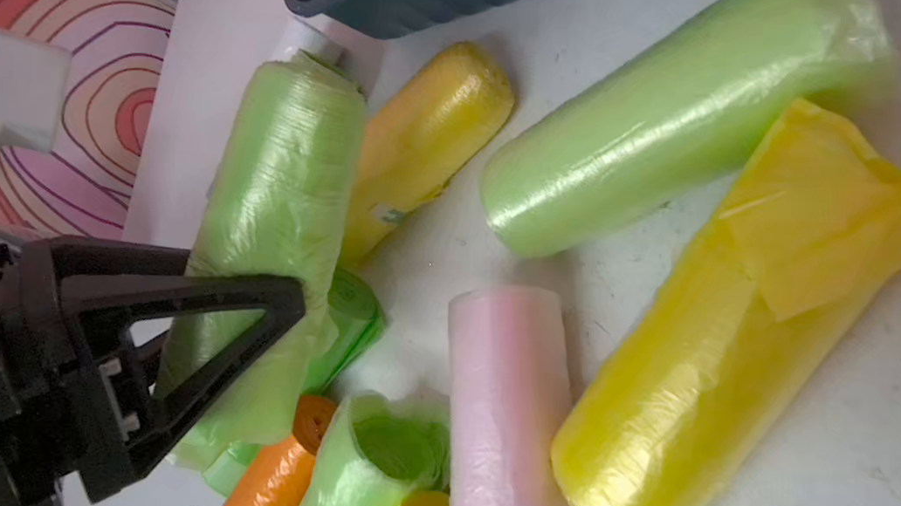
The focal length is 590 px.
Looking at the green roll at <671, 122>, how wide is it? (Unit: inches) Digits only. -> 2.0
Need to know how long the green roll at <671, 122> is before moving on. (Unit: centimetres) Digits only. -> 15.1
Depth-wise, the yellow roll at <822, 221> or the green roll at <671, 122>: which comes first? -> yellow roll
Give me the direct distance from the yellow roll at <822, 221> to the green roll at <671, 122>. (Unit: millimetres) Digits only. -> 63
